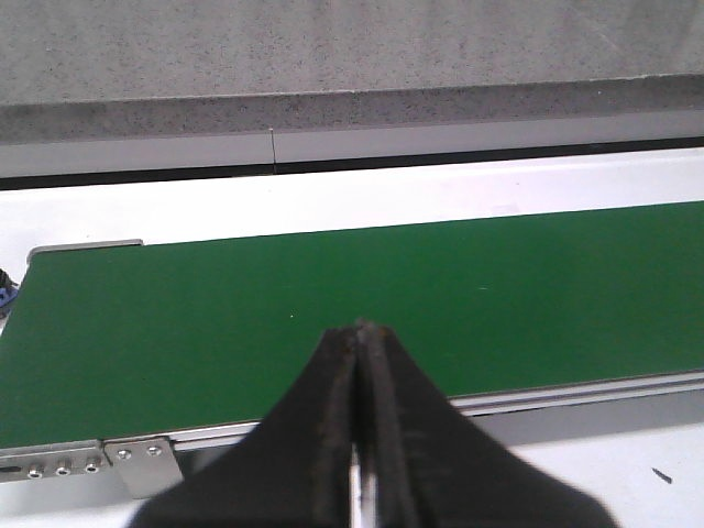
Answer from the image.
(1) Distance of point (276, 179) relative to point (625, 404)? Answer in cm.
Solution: About 37.9cm
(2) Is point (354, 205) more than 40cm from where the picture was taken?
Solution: Yes
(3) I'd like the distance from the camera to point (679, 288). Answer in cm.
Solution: About 38.8cm
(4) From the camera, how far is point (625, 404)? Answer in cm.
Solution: About 39.0cm
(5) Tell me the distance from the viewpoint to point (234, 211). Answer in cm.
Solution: About 53.0cm
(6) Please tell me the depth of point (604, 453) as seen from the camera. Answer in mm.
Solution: About 363mm
